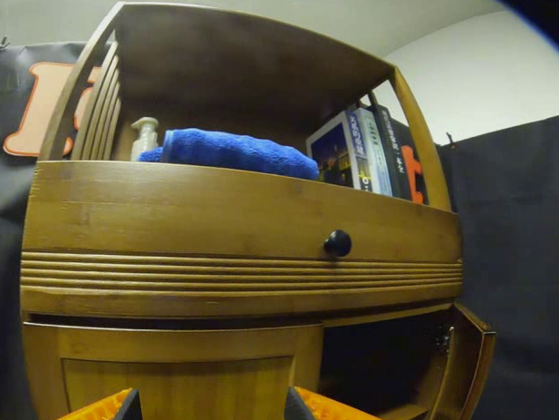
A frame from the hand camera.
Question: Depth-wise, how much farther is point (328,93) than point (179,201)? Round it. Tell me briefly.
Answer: Close to 40 cm.

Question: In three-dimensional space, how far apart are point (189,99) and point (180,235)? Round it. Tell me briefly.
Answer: About 51 cm, straight-line.

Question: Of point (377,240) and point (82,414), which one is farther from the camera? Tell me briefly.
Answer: Probably point (377,240).

